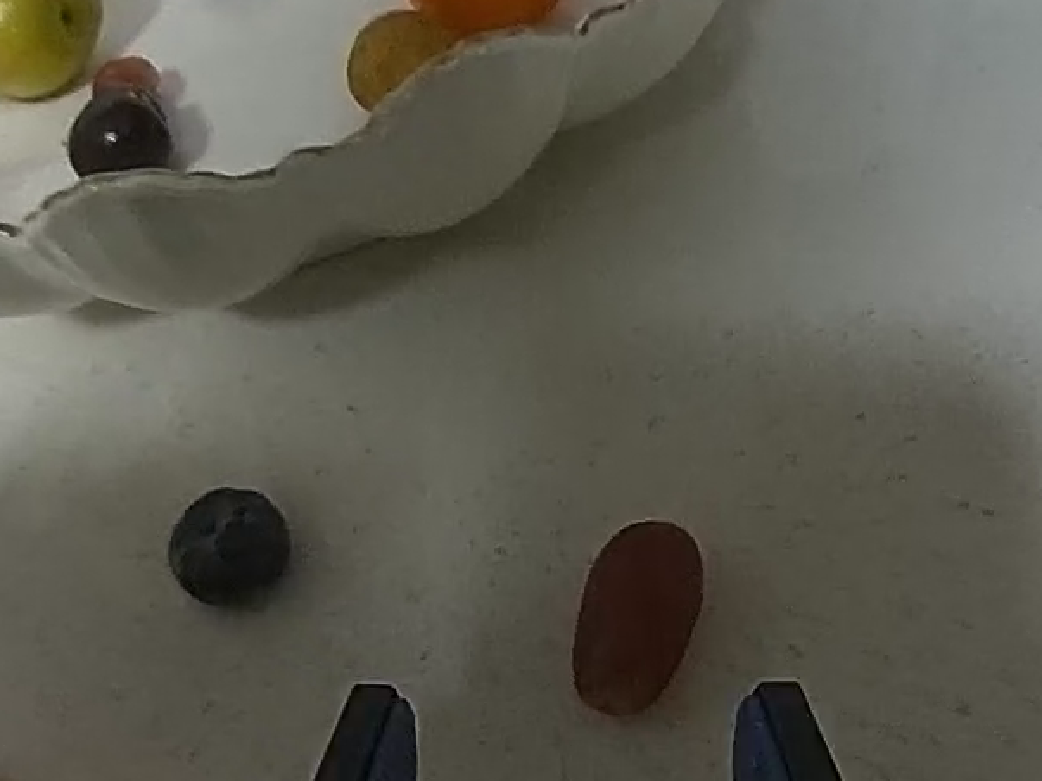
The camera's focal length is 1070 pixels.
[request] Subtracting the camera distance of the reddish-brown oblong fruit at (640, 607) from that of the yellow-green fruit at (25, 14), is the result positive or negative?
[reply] positive
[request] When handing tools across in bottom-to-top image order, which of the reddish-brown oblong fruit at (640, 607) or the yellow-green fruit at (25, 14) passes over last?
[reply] the yellow-green fruit
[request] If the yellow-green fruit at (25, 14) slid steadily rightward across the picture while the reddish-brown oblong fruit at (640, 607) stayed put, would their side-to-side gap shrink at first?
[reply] yes
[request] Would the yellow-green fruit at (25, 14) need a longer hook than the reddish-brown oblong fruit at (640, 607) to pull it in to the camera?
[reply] yes
